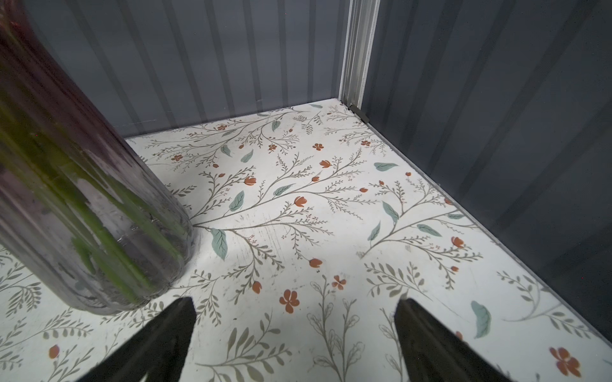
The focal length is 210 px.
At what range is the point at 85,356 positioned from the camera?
160 mm

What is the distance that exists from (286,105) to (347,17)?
18.7 cm

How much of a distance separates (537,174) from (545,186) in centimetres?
1.2

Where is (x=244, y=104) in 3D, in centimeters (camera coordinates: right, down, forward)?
(-10.6, -15.4, 43.3)

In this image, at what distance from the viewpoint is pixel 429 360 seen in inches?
2.62

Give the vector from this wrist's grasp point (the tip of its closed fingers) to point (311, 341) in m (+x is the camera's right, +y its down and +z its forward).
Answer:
(0.007, 0.060, 0.071)

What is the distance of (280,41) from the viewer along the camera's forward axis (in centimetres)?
38.6

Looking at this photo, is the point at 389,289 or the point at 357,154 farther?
the point at 357,154

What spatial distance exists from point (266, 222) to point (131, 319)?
0.138 metres

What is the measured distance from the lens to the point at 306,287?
193mm

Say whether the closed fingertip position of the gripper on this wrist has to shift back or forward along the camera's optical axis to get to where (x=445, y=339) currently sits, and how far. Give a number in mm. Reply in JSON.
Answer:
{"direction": "back", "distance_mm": 28}

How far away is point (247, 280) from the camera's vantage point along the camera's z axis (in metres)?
0.198

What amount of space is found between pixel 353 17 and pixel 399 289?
43.2 cm

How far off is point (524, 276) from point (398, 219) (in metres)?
0.114

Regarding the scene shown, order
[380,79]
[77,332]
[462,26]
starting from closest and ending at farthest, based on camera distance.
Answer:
[77,332]
[462,26]
[380,79]

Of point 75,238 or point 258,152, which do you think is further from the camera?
point 258,152

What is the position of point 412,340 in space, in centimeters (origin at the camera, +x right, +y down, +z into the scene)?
(4.2, 5.1, 7.6)

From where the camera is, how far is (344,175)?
0.978 ft

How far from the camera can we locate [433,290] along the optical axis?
19.0 cm

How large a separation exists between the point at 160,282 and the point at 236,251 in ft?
0.222

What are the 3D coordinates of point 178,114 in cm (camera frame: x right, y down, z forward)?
(-22.3, -12.7, 40.5)

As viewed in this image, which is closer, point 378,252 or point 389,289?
point 389,289

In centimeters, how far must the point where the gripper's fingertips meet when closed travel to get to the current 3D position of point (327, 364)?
9.5

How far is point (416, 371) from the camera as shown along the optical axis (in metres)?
0.077

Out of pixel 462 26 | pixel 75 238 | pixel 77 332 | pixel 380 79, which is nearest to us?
pixel 75 238

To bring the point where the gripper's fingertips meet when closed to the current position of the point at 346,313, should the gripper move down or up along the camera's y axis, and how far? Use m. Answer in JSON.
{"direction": "down", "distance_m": 0.047}

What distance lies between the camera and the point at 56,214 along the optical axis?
125 millimetres
